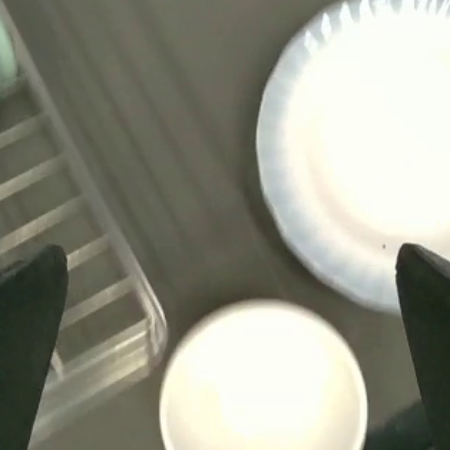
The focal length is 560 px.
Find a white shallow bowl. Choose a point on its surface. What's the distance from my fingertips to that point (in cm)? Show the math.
Where the fingertips would meet: pixel (230, 255), depth: about 14.9 cm
White shallow bowl: pixel (262, 403), depth: about 35.7 cm
Ahead = object depth - fingertip depth = 35.7 - 14.9 = 20.8 cm
Right of the fingertips: about 1.5 cm
Down from the fingertips: about 12.3 cm
Distance = sqrt(ahead^2 + right^2 + down^2) = sqrt(20.8^2 + 1.5^2 + 12.3^2) = 24.2 cm
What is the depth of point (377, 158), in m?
0.38
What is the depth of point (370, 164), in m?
0.38
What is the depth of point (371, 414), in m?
0.37
